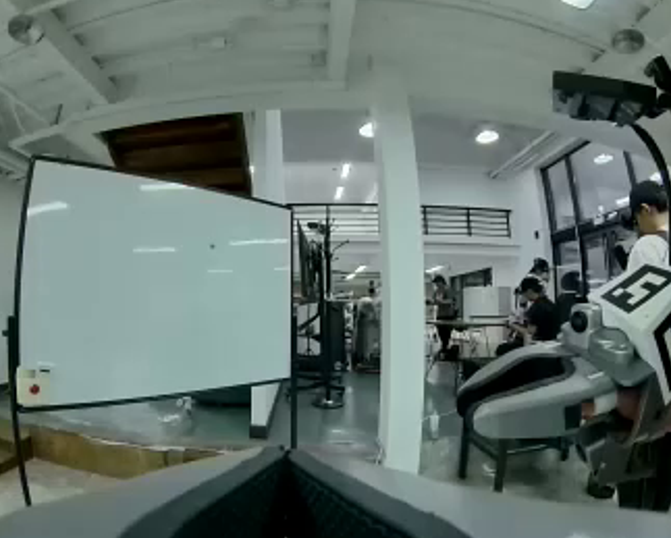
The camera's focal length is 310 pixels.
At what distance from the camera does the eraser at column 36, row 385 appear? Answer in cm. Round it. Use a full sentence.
Seen from the camera, the eraser at column 36, row 385 lies at a depth of 65 cm.
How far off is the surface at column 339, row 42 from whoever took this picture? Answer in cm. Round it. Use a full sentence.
From where the picture was taken, the surface at column 339, row 42 is about 170 cm away.
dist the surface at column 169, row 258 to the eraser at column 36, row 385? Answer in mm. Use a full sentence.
A straight line from the surface at column 169, row 258 to the eraser at column 36, row 385 would be 668 mm long.
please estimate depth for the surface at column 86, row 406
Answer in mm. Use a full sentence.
Relative to the camera, the surface at column 86, row 406 sits at a depth of 817 mm.
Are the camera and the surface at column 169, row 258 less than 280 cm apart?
yep
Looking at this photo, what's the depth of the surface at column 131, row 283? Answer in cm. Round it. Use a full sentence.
In this image, the depth of the surface at column 131, row 283 is roughly 101 cm.
